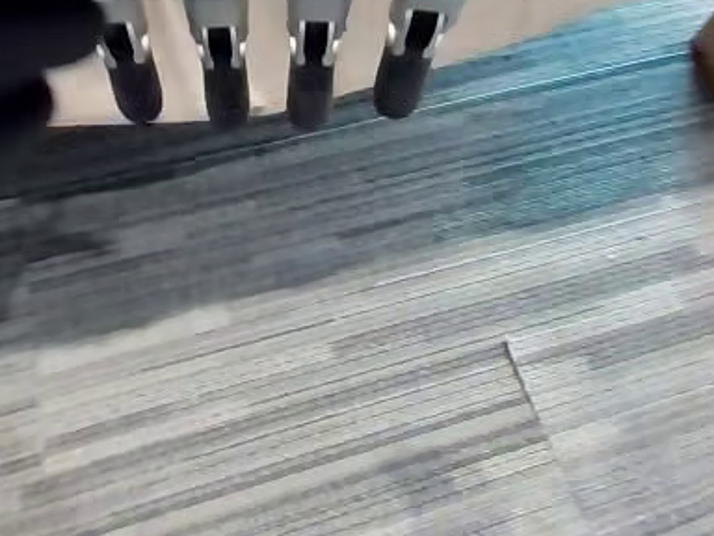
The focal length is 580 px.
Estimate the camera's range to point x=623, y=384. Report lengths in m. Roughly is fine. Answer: 0.62
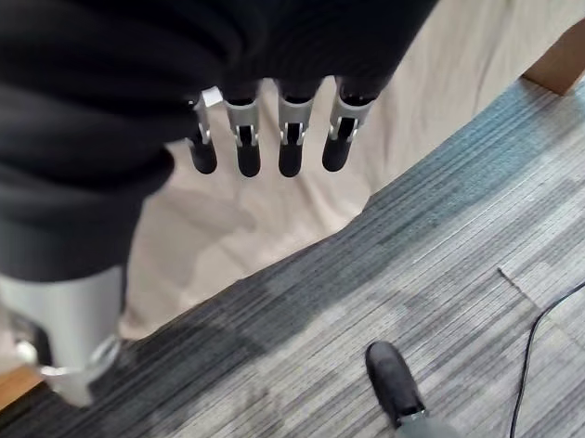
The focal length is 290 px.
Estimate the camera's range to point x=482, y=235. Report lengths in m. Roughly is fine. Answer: 0.57
